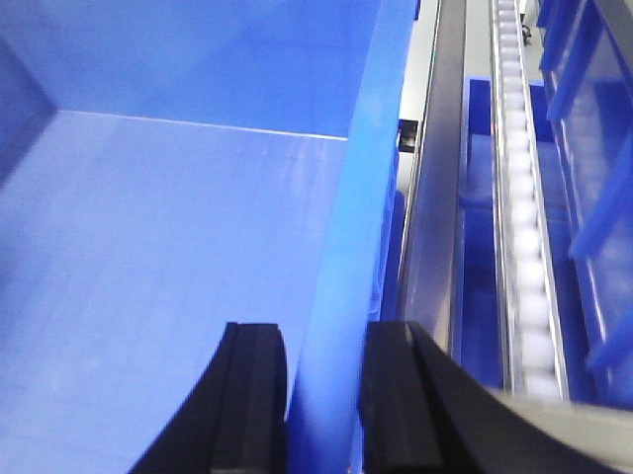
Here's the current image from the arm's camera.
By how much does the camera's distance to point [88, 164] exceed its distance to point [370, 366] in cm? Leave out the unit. 28.7
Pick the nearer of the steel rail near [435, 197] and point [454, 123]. steel rail near [435, 197]
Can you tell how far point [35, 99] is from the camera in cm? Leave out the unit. 40.1
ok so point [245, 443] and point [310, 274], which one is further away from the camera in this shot point [310, 274]
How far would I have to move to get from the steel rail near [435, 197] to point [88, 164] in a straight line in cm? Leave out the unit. 27.9
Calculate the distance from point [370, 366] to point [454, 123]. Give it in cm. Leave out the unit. 42.3
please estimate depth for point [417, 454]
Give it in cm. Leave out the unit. 7.4
